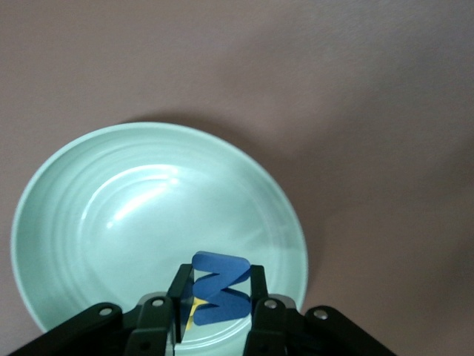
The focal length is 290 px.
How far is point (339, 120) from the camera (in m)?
0.191
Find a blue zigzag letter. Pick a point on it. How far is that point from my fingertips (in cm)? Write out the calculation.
Where the fingertips would meet: at (221, 289), depth ≈ 16.4 cm
Blue zigzag letter: at (229, 304), depth ≈ 14.4 cm
Ahead = object depth - fingertip depth = 14.4 - 16.4 = -2.0 cm
Right of the fingertips ≈ 0.6 cm
Down from the fingertips ≈ 0.0 cm
Total distance = √(ahead² + right² + down²) = √((-2.0)² + 0.6² + 0.0²) = 2.1 cm
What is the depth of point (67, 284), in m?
0.218
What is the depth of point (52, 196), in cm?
19.6
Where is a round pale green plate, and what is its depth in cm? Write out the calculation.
Location: (122, 205)
Edge pixels: (12, 233), (292, 208)
Size in pixels = √((292 - 12)² + (233 - 208)²) = 281 px
Physical size ≈ 18.4 cm
Depth = focal length · physical size / size in pixels = 290 · 18.4 / 281 = 19.0 cm
